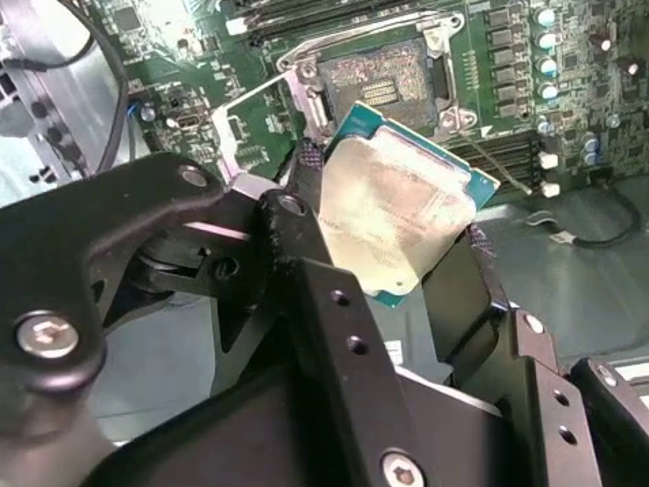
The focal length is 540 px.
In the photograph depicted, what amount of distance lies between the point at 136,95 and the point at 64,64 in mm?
44

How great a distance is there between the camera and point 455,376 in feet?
0.404

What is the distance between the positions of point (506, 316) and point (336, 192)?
0.053 m

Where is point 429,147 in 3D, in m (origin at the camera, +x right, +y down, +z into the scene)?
(0.027, -0.024, 0.137)

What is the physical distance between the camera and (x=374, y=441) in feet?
0.207

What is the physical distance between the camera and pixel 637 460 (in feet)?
0.305

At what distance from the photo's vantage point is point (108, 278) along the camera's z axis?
8.6 centimetres

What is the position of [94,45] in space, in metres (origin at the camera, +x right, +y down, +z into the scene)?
(-0.131, -0.113, 0.313)

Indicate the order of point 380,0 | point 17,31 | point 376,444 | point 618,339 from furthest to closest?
point 17,31, point 380,0, point 618,339, point 376,444

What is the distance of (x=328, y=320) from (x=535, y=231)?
273 millimetres

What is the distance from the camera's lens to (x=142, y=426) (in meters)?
0.265

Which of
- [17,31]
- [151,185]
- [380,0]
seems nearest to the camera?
[151,185]

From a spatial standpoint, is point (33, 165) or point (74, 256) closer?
point (74, 256)

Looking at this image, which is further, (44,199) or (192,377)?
(192,377)

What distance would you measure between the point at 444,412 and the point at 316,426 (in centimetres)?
2.5

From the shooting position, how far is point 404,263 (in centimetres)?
15.4

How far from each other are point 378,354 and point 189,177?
1.98 inches

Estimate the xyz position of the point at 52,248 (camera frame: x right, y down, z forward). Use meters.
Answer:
(-0.036, 0.001, 0.072)

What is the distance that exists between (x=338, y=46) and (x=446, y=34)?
0.190 feet

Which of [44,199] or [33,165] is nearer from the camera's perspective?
[44,199]

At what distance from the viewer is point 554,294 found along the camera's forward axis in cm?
27.4

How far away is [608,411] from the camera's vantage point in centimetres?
10.1

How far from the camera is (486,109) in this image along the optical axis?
0.306 meters
